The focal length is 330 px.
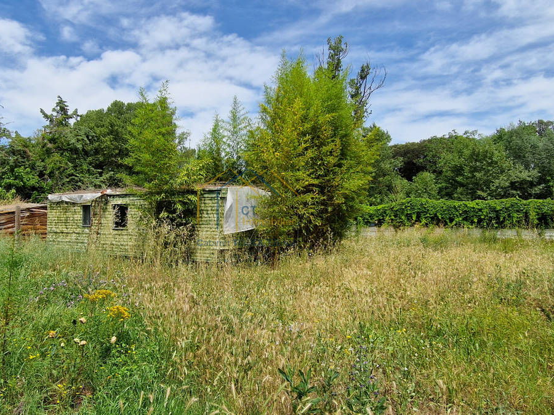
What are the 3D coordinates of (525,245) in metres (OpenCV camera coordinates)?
(5.39, 0.83, 7.66)

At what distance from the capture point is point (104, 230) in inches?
388

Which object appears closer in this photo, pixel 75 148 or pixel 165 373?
pixel 165 373

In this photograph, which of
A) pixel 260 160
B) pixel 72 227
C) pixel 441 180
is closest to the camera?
pixel 260 160

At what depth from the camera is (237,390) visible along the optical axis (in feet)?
6.03

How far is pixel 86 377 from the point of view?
2040mm

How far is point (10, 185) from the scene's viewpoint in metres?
15.8

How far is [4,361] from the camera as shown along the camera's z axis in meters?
2.00

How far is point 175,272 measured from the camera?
431 centimetres

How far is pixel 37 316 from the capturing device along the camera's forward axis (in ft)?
9.19

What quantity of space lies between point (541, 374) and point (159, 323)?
8.74ft

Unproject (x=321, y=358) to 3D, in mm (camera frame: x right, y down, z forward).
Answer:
(286, 998, 2201)

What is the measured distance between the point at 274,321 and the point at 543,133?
5332cm

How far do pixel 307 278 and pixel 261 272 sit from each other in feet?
2.71

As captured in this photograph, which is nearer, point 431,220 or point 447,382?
point 447,382

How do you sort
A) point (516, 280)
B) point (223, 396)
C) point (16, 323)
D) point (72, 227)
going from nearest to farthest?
1. point (223, 396)
2. point (16, 323)
3. point (516, 280)
4. point (72, 227)

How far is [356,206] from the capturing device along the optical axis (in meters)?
8.41

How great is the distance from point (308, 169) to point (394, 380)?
5530 mm

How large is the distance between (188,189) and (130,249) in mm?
2414

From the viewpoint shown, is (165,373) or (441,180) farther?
(441,180)

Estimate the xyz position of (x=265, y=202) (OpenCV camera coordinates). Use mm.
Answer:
(-284, -112, 7352)

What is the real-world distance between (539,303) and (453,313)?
1.18 meters

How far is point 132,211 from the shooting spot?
916 centimetres
